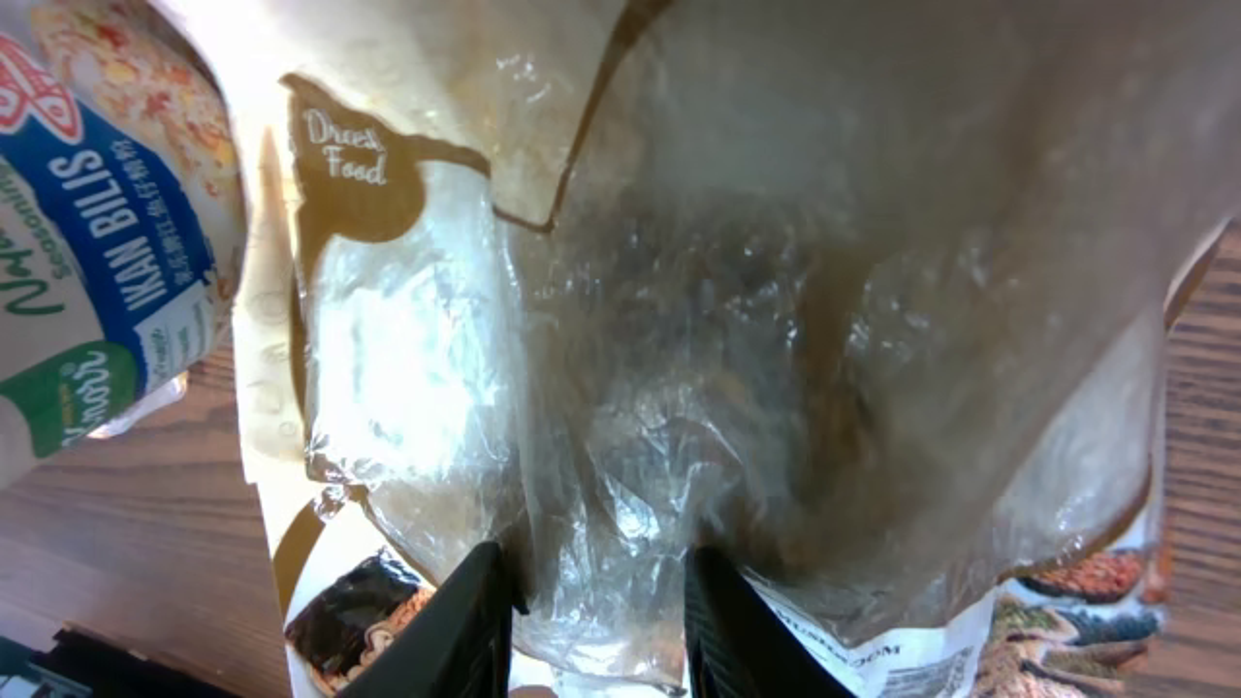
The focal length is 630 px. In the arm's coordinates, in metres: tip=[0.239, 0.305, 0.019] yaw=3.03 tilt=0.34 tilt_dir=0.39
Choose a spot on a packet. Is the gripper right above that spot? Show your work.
Packet: at (123, 225)
Where the gripper would land: (631, 528)
Error right in the picture ≈ -0.067 m
Error up in the picture ≈ 0.050 m
Picture right, in the arm's axes = (cos(yaw), sin(yaw)) = (cos(3.03), sin(3.03)) = (-0.994, 0.111)
Picture up, in the arm's axes = (-sin(yaw), cos(yaw)) = (-0.111, -0.994)
Move = error right × picture right + error up × picture up = -0.067 × (-0.994, 0.111) + 0.050 × (-0.111, -0.994) = (0.061, -0.057) m
Goal = tip + move = (0.239, 0.305) + (0.061, -0.057) = (0.300, 0.248) m
Length of the move = √(0.061² + (-0.057)²) = 0.083 m
Lined up (within 0.02 m)? 0.083 ≥ 0.02, so no
